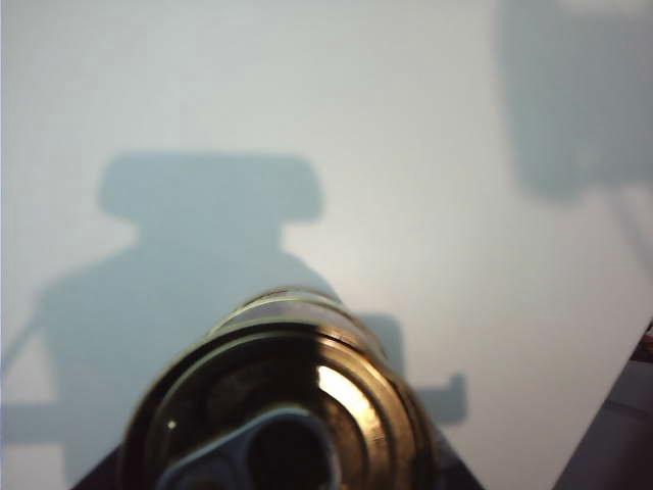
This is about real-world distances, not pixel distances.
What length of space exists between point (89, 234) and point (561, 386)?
0.20 m

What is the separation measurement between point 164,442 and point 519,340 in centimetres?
15.7

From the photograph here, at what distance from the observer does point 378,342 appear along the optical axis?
0.609ft

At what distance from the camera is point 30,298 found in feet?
0.58

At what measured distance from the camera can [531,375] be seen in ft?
0.64

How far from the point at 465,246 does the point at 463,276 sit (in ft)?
0.04

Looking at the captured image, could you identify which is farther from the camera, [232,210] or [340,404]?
[232,210]

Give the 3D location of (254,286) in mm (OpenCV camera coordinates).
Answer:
(-32, 16, 186)

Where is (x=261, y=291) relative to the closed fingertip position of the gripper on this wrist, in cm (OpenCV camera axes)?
(-2.0, -2.0, 9.1)

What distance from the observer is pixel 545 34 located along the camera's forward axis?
20.1 centimetres

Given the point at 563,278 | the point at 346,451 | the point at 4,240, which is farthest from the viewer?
the point at 563,278

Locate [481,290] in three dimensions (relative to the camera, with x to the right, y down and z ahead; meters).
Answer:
(0.061, 0.019, 0.194)

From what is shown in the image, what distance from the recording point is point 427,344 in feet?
0.63

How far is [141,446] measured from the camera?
0.272ft

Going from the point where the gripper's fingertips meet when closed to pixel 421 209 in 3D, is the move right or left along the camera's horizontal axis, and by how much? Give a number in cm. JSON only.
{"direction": "right", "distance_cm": 4.5}

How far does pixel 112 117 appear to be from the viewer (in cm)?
18.3

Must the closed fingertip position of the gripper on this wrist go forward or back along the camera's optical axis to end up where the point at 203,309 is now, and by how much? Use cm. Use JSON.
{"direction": "forward", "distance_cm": 8.9}

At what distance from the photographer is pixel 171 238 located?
0.602ft

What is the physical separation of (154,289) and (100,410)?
0.05 metres

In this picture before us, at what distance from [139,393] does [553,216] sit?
0.603ft

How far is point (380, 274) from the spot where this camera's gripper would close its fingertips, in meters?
0.10

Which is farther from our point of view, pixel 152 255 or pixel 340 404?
pixel 152 255

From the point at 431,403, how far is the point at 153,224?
133mm

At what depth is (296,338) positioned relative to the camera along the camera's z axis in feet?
0.27

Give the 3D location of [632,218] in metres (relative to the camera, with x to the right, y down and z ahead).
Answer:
(0.129, -0.012, 0.202)

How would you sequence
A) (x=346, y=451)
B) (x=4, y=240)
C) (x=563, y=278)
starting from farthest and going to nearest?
(x=563, y=278) > (x=4, y=240) > (x=346, y=451)

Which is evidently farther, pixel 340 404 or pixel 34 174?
pixel 34 174
